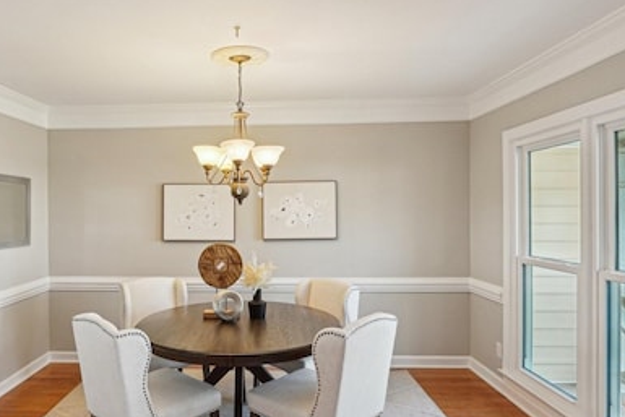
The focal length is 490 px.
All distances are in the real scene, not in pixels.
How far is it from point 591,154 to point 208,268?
2476mm

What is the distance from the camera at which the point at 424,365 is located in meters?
4.69

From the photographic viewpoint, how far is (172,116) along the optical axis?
4468mm

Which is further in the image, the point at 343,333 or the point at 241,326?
the point at 241,326

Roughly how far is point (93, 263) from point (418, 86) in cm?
328

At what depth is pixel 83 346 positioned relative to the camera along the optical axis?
2399 millimetres

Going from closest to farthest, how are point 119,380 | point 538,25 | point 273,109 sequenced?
point 119,380 → point 538,25 → point 273,109

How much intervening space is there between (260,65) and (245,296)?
2.14 m

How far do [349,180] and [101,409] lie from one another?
293 cm

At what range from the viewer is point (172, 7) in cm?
227

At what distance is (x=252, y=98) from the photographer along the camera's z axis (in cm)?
429

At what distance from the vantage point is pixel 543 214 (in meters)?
3.81

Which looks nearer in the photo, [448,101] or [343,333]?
[343,333]

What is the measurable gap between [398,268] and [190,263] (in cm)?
192

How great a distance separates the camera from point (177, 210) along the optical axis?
448cm

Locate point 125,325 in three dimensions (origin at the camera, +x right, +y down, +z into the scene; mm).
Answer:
(-1358, 849, 3416)

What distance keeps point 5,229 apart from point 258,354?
8.34 feet

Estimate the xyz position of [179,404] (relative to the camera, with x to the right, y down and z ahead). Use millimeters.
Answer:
(-699, 1023, 2493)

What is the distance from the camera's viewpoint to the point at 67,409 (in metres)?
3.37

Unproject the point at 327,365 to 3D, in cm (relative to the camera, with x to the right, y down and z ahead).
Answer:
(6, 74, 234)

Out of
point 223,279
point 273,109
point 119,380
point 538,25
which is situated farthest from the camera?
point 273,109

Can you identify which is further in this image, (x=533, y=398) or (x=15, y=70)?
(x=533, y=398)

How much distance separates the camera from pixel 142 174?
14.7 feet
